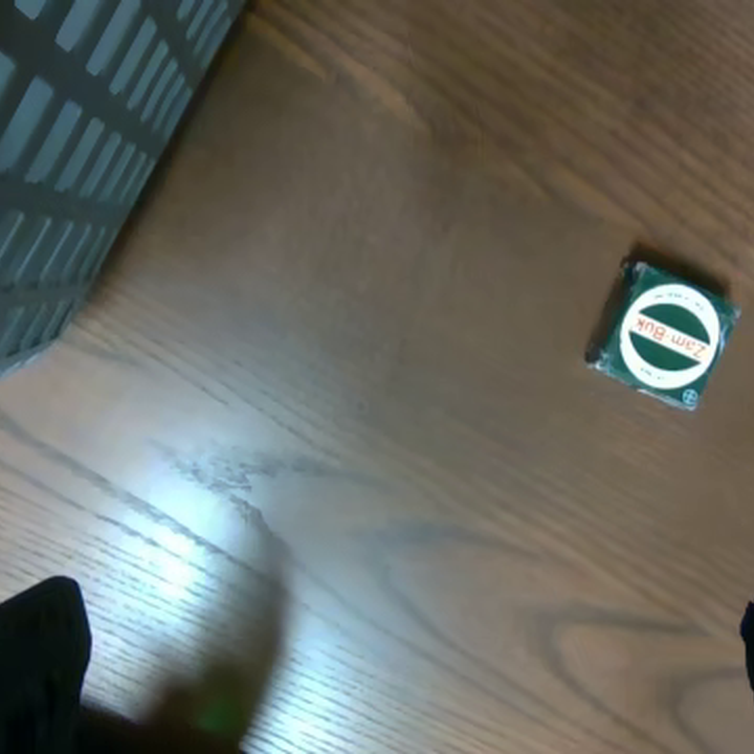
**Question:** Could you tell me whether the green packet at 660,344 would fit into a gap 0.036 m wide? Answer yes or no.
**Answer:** No.

